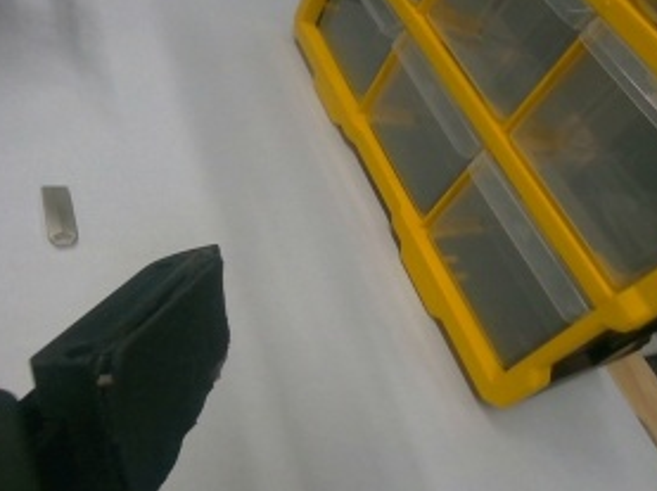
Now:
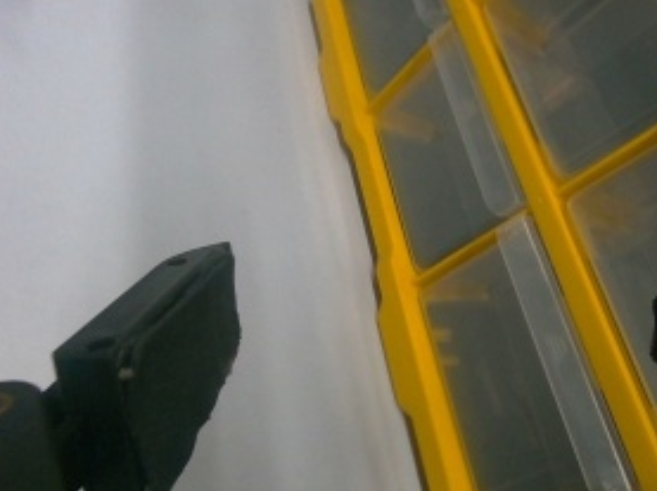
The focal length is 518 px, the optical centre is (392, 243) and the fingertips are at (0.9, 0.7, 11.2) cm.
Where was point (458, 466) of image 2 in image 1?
[481, 343]
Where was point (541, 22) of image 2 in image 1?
[474, 13]
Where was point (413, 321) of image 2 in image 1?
[427, 251]
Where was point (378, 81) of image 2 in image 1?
[362, 87]
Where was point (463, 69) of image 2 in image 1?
[421, 63]
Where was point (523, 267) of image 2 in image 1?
[490, 187]
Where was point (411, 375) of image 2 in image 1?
[434, 291]
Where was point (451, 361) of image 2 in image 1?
[462, 276]
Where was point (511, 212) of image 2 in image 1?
[475, 153]
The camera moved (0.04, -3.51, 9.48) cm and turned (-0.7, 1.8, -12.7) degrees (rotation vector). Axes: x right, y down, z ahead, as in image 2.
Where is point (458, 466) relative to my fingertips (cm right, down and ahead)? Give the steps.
Same point in image 1: (481, 343)
Lens distortion: small
Without the rotation = (481, 343) rotated by (0.7, -1.8, 12.7) degrees = (441, 351)
Parallax in y = 351 - 466 = -115 px
Pixels from centre = 351 - 243 = 108 px
Depth = (focal length * move down - pixels from centre * move ahead) / parallax = (518 * (-3.51) - 108 * 9.48) / (-115) = (-1818.18 - 1023.84) / (-115) = -2842.02 / (-115) = 24.7 cm
Right of the camera = (x - centre x) * depth / focal length = (458 - 392) * 24.7 / 518 = 3.1 cm
Down from the camera = (y - centre y) * depth / focal length = (466 - 243) * 24.7 / 518 = 10.6 cm
Offset = (right, down, depth) - fingertips = (3.1, 10.6, 24.7) - (0.9, 0.7, 11.2) = (2.2, 9.9, 13.5) cm
Between the fingers? no
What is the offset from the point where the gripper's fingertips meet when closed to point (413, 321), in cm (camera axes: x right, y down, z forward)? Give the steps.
Same point in image 1: (427, 251)
Lens distortion: small
Without the rotation = (427, 251) rotated by (0.7, -1.8, 12.7) degrees = (409, 250)
Parallax in y = 250 - 321 = -71 px
Pixels from centre = 250 - 243 = 7 px
Depth = (focal length * move down - pixels from centre * move ahead) / parallax = (518 * (-3.51) - 7 * 9.48) / (-71) = (-1818.18 - 66.36) / (-71) = -1884.54 / (-71) = 26.5 cm
Right of the camera = (x - centre x) * depth / focal length = (413 - 392) * 26.5 / 518 = 1.1 cm
Down from the camera = (y - centre y) * depth / focal length = (321 - 243) * 26.5 / 518 = 4.0 cm
Offset = (right, down, depth) - fingertips = (1.1, 4.0, 26.5) - (0.9, 0.7, 11.2) = (0.2, 3.3, 15.3) cm
Between the fingers? no
